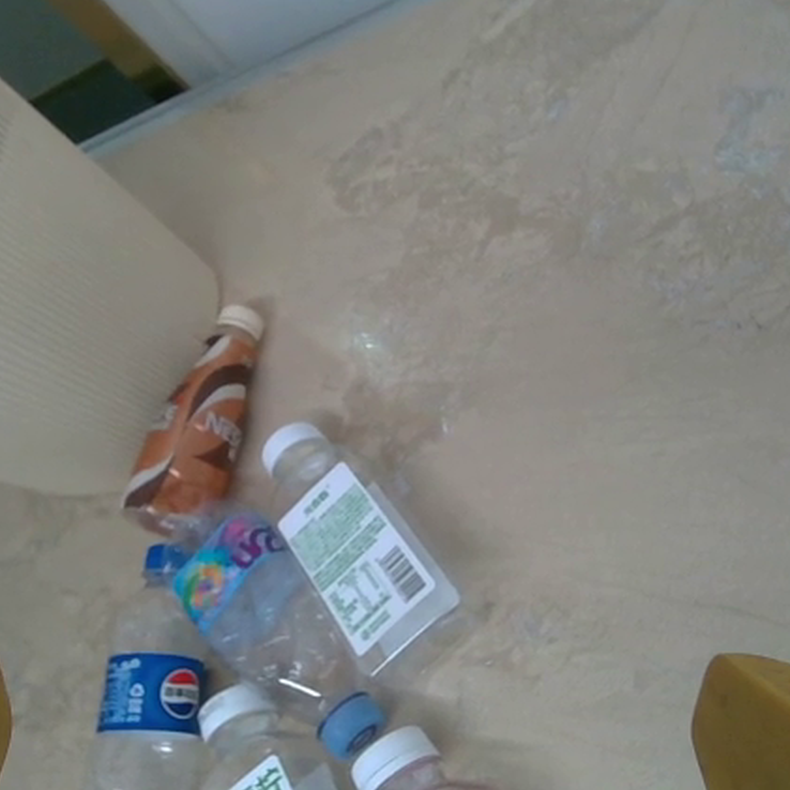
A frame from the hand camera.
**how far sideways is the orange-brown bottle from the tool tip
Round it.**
left: 10 centimeters

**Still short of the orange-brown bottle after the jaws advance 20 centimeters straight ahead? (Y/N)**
Y

